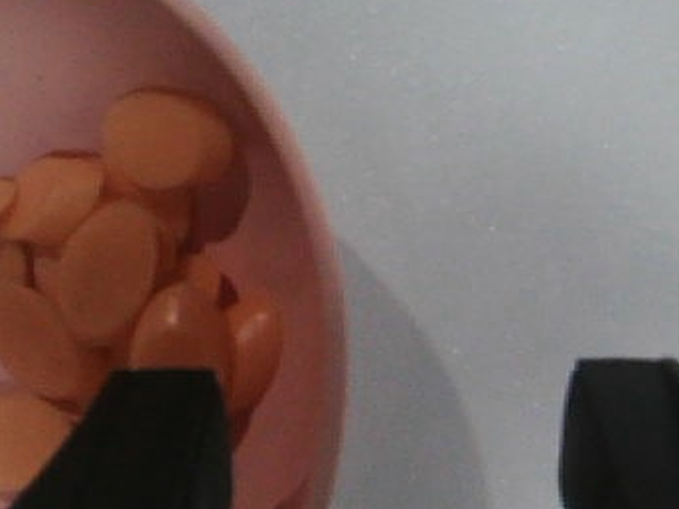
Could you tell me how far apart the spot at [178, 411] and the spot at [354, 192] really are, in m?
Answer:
0.094
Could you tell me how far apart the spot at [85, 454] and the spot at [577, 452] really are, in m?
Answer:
0.054
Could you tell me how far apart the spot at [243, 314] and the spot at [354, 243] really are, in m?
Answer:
0.034
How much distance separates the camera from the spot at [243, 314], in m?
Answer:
0.168
